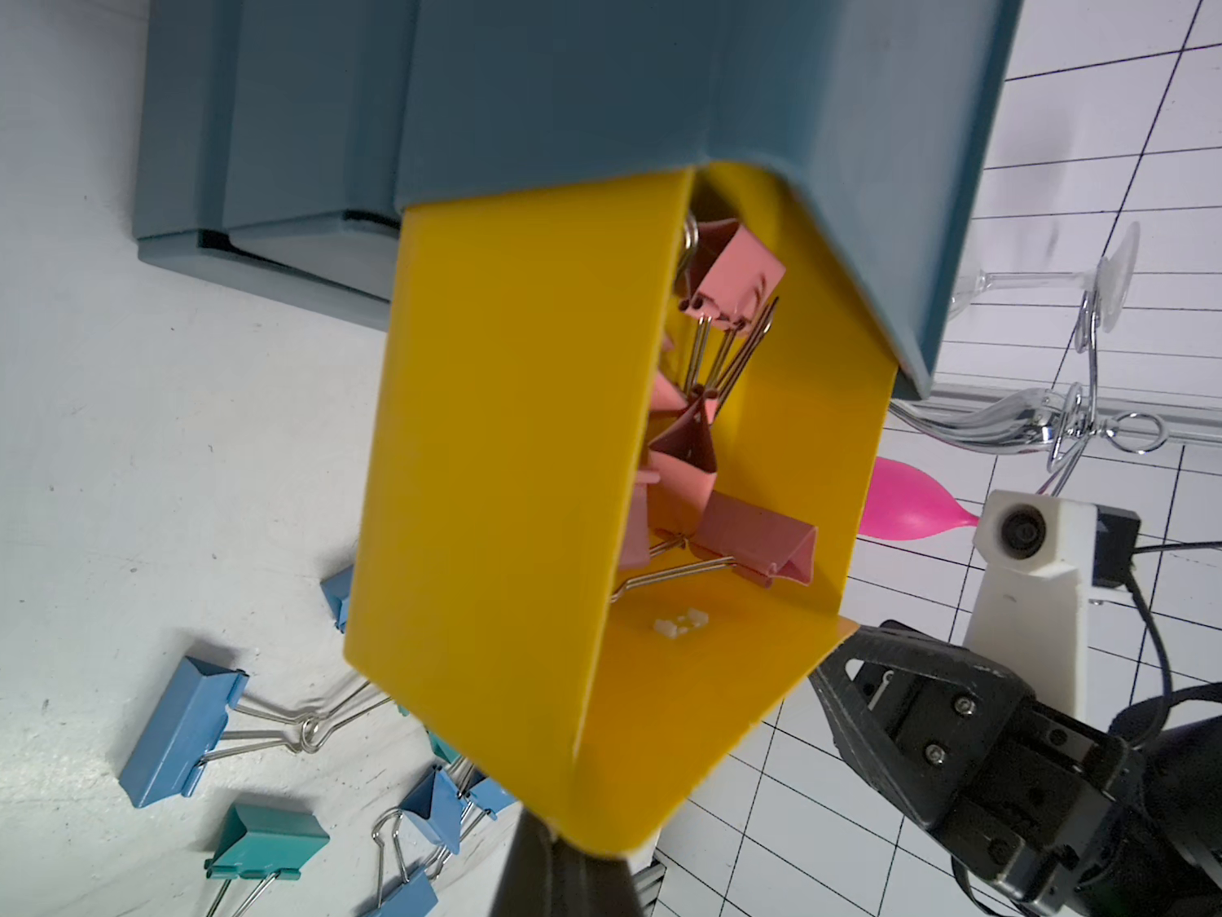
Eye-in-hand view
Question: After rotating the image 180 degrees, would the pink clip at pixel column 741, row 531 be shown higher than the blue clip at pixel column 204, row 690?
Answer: no

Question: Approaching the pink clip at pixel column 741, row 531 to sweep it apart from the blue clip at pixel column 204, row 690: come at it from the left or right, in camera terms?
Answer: left

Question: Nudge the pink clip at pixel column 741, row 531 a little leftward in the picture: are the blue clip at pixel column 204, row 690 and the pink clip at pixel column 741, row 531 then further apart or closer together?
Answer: closer together

